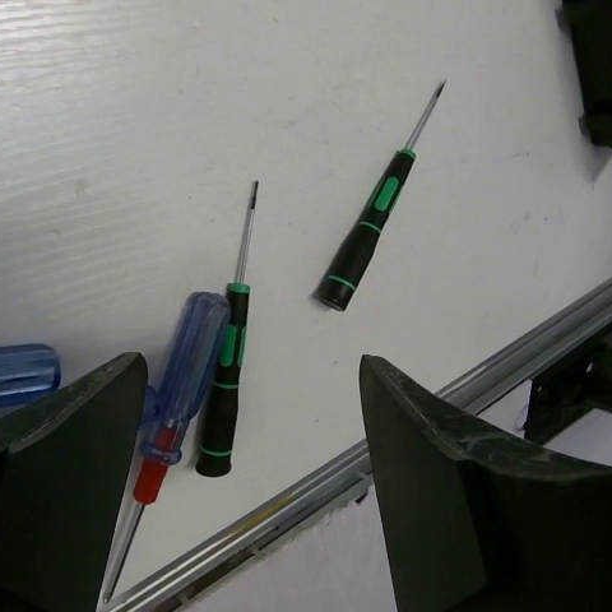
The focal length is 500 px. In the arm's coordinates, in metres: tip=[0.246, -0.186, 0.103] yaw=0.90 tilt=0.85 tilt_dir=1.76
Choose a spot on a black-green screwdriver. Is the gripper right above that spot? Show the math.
Black-green screwdriver: at (342, 279)
Where the gripper would land: (136, 303)
Offset right in the image ≈ 0.109 m
Offset up in the image ≈ -0.002 m
Image right, in the arm's axes = (cos(yaw), sin(yaw)) = (cos(0.90), sin(0.90)) = (0.622, 0.783)
Image up, in the arm's axes = (-sin(yaw), cos(yaw)) = (-0.783, 0.622)
Move = offset right * image right + offset up * image up = 0.109 * (0.622, 0.783) + (-0.002) * (-0.783, 0.622) = (0.069, 0.084) m
New position = tip + move = (0.246, -0.186) + (0.069, 0.084) = (0.315, -0.102) m
Distance to move = sqrt(0.069^2 + 0.084^2) = 0.109 m
Lined up (within 0.02 m)? 0.109 >= 0.02, so no
